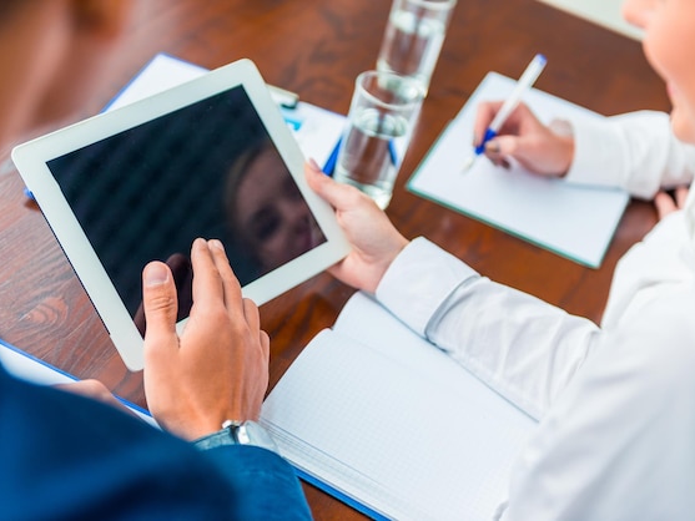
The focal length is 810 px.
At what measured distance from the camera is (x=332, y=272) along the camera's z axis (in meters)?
0.97

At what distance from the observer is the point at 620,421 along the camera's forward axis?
70cm

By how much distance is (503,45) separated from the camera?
54.9 inches

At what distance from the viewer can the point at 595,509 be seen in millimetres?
722

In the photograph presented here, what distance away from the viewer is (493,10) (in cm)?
145

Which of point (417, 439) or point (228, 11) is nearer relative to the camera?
point (417, 439)

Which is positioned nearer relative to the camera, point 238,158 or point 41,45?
point 41,45

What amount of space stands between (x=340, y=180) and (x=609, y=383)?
470 millimetres

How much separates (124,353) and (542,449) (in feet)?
1.34

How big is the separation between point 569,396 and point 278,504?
291 millimetres

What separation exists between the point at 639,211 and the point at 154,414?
808 mm

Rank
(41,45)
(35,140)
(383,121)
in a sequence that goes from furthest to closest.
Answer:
1. (383,121)
2. (35,140)
3. (41,45)

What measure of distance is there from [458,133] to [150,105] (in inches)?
20.4

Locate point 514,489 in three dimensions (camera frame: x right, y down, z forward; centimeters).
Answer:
(16, 22, 77)

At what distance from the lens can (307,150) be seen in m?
1.08

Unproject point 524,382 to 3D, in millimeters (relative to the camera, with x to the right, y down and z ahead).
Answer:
(203, 139, 928)

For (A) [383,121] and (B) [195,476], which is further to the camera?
(A) [383,121]

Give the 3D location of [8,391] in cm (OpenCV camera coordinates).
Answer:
(-17, 6, 39)

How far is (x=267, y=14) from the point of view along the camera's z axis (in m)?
1.29

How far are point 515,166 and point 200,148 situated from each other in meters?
0.52

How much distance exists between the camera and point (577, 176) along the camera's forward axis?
47.2 inches

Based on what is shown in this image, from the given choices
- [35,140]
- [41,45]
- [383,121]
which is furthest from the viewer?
[383,121]

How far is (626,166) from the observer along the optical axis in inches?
47.4
